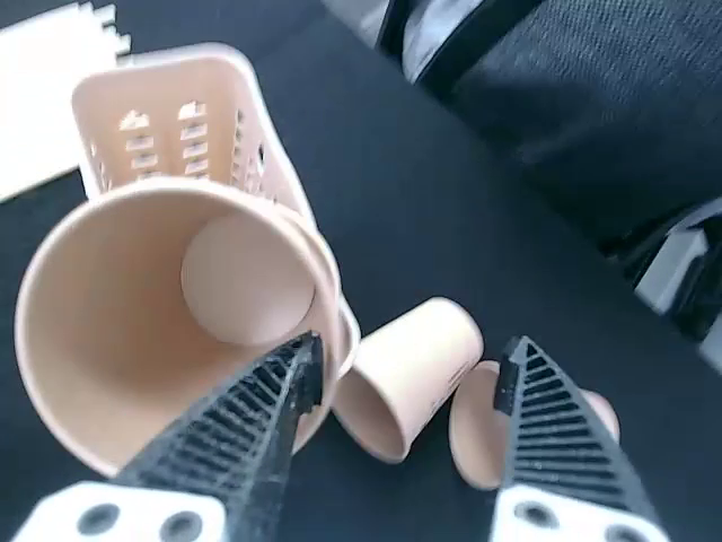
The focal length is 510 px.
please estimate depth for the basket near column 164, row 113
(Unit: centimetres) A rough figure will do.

About 23 centimetres

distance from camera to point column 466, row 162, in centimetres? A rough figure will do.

About 42 centimetres

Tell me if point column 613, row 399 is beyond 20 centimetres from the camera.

Yes

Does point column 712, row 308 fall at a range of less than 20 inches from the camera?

No

